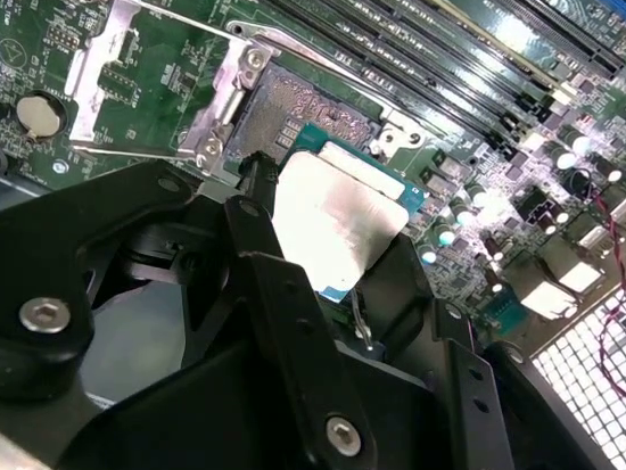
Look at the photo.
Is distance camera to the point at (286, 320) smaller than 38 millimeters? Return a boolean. false
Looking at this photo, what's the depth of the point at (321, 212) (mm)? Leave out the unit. 148
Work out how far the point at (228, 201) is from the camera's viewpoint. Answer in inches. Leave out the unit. 4.4
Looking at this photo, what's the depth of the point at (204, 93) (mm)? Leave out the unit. 209
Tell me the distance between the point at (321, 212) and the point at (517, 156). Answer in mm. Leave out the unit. 108
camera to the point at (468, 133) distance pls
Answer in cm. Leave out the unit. 21.8
